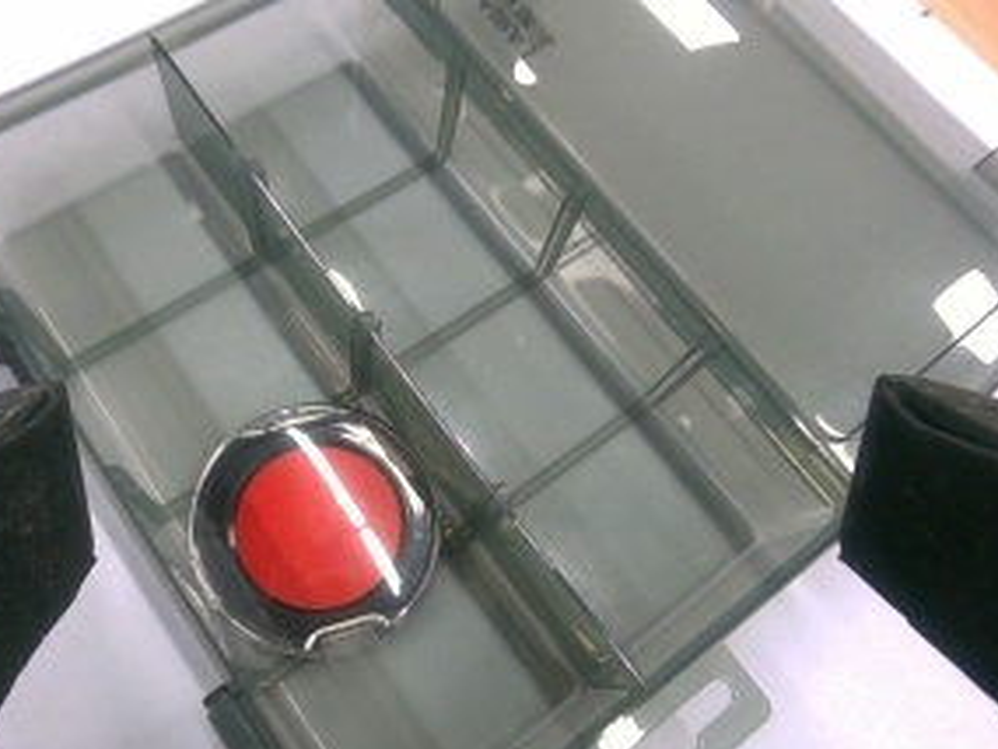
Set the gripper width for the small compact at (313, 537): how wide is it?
6.0 centimeters

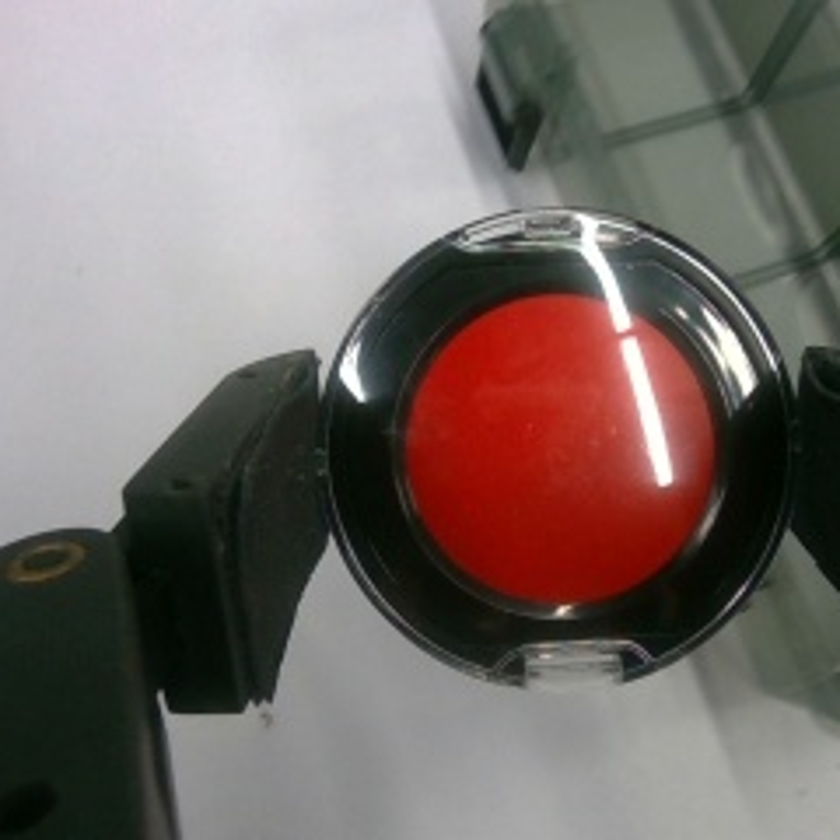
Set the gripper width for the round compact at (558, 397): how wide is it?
5.4 centimeters

